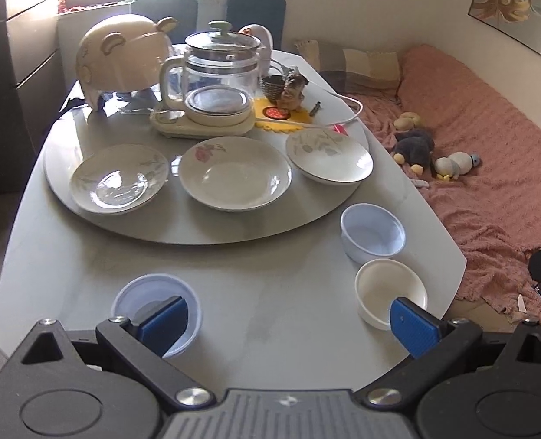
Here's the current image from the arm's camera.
Operator: What distance separates the small basket @ (277, 87) from the camera?
Robot: 781 mm
Operator: What distance separates the bear-shaped appliance @ (121, 61) from the camera?
Robot: 606 mm
Operator: What distance separates the round turntable @ (204, 235) from the camera?
Robot: 512 mm
Operator: What distance separates the pink-covered sofa @ (507, 148) from the camera?
Robot: 1281 mm
Operator: What distance separates pixel (398, 42) from the camera?
Robot: 1893 mm
Operator: What distance separates pixel (491, 277) from the camera?
Robot: 996 mm
Operator: Estimate how far from the lens the grey table @ (273, 300) is.
Robot: 472 mm
Operator: Determine the distance from the bear-shaped appliance @ (121, 61) to the pink-covered sofa @ (507, 148).
Robot: 1630 mm
